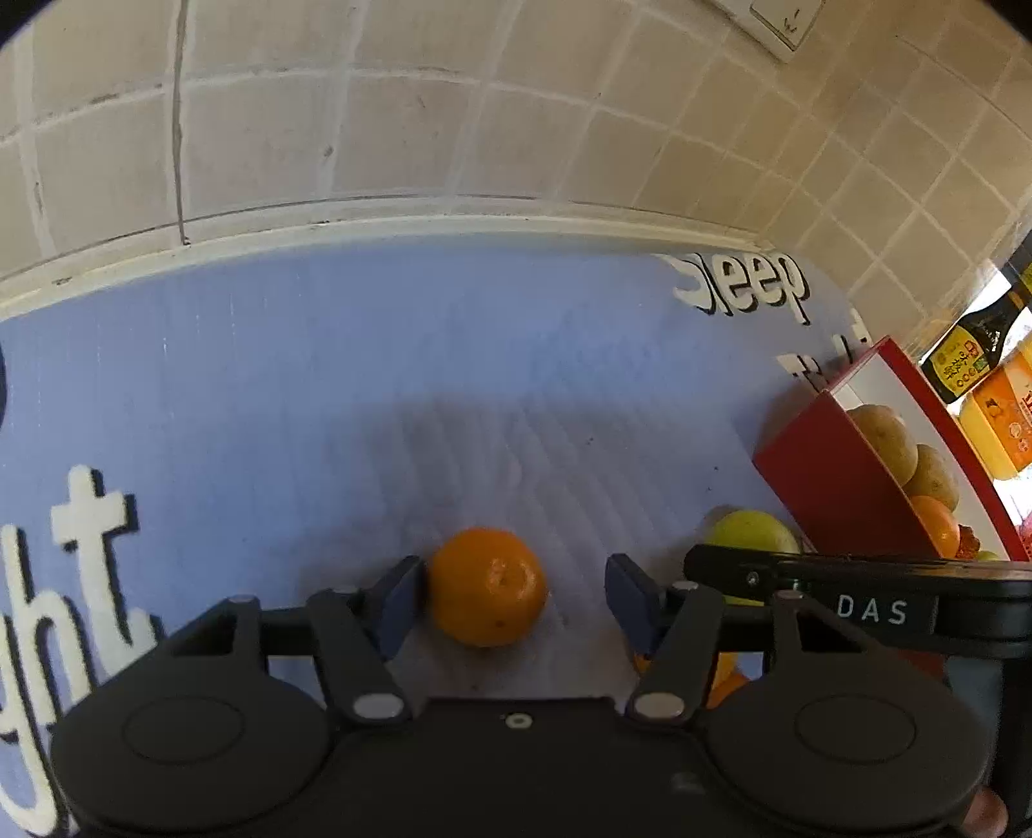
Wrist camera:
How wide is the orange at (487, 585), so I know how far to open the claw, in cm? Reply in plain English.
The breadth of the orange at (487, 585) is about 3.7cm.
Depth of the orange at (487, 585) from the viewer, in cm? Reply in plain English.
From the viewpoint of this photo, the orange at (487, 585) is 14.0cm away.
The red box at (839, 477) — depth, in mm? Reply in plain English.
The red box at (839, 477) appears at a camera distance of 212mm.
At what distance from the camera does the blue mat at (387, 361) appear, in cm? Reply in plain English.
The blue mat at (387, 361) appears at a camera distance of 20.0cm.
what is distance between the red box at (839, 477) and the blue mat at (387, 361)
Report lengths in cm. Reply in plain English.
The estimated distance from the blue mat at (387, 361) to the red box at (839, 477) is 23.2cm.
